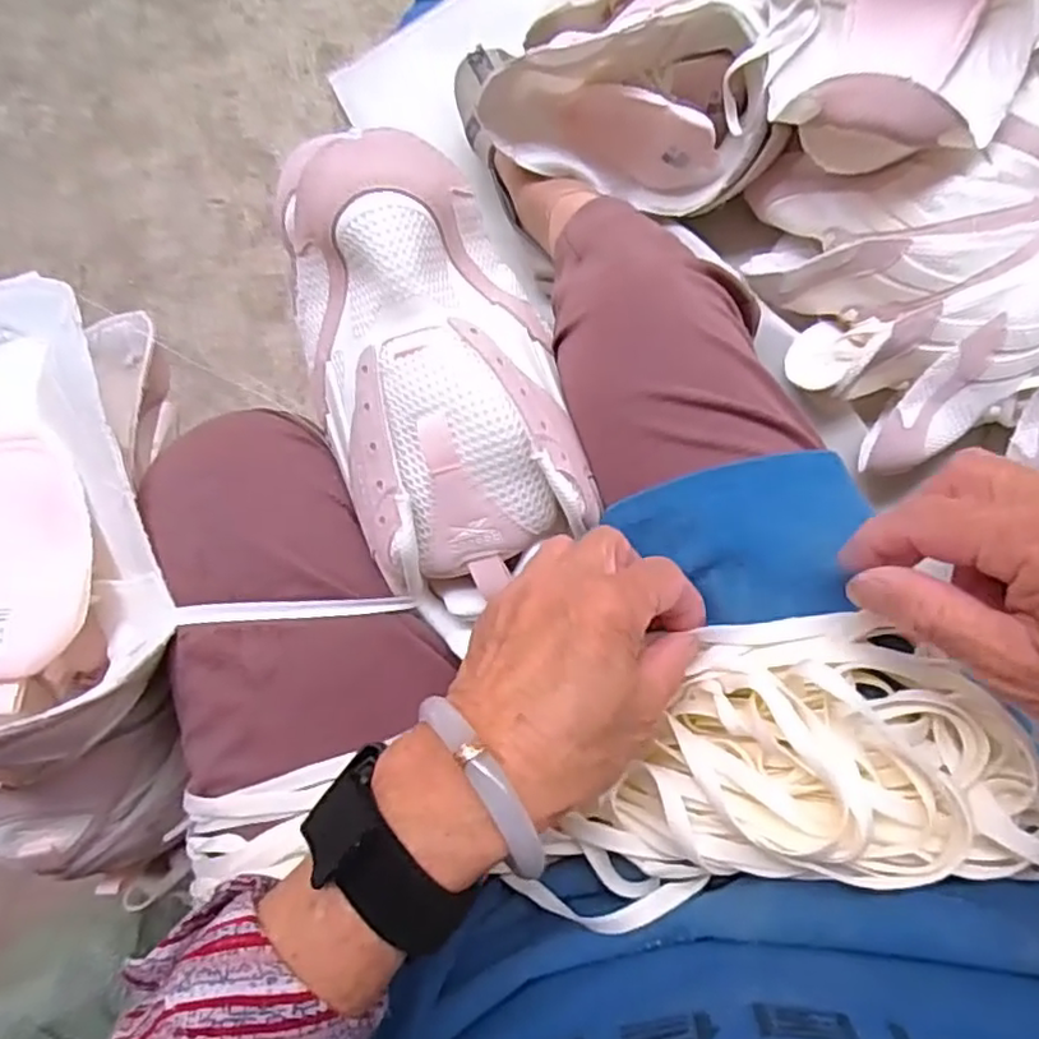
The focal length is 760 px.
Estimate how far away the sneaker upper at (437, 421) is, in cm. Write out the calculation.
Edge pixels: (317, 140), (464, 648)
True size ≈ 24.2 cm
Size in pixels = √((464 − 317)² + (648 − 140)²) = 529 px
Distance from the camera = focal length × true size ÷ size in pixels = 760 × 24.2 ÷ 529 = 34.8 cm
